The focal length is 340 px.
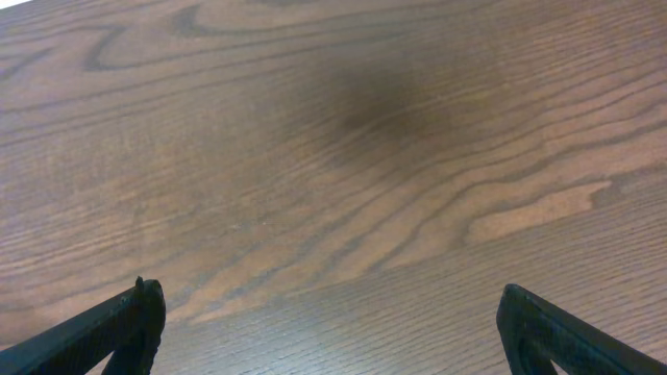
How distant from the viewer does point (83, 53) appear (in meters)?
0.327

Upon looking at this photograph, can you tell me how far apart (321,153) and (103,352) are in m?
0.228

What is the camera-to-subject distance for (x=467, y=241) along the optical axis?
0.262m

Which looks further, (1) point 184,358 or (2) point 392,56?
(2) point 392,56

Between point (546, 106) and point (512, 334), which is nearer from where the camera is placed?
point (512, 334)

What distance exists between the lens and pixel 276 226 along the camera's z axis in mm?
275

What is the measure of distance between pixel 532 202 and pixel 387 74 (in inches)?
6.30

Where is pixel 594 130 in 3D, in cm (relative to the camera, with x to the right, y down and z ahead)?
(21.7, -4.6, 27.6)

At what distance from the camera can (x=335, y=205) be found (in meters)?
0.276

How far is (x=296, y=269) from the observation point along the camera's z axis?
0.874 feet

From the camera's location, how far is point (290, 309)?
0.260 meters

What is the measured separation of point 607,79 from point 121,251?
17.10 inches

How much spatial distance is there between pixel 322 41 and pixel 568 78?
21.7 centimetres

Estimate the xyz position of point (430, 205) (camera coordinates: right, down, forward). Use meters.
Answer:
(0.080, 0.016, 0.270)

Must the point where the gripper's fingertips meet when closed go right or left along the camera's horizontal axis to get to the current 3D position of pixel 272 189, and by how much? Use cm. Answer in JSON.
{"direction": "left", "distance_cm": 4.8}

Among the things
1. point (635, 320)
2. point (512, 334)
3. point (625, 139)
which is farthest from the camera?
point (625, 139)

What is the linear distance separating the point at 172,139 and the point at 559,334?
1.001 ft

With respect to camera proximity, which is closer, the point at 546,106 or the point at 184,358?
the point at 184,358

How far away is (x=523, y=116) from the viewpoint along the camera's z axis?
0.282m

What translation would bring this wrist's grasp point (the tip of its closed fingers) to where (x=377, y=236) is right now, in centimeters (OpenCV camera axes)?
(3.8, 0.5, 17.3)

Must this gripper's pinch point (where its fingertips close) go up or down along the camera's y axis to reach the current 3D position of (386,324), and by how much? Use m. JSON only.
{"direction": "down", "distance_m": 0.069}

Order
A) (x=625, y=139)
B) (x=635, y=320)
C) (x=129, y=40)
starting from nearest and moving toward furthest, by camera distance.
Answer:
(x=635, y=320), (x=625, y=139), (x=129, y=40)

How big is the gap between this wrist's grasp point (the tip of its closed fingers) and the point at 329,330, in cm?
17.6

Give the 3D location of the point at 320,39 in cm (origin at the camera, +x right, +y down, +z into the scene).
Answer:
(-0.9, -13.6, 31.2)

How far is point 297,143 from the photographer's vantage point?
290mm

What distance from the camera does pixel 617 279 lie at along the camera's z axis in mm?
249

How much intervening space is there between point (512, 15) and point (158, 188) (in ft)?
1.151
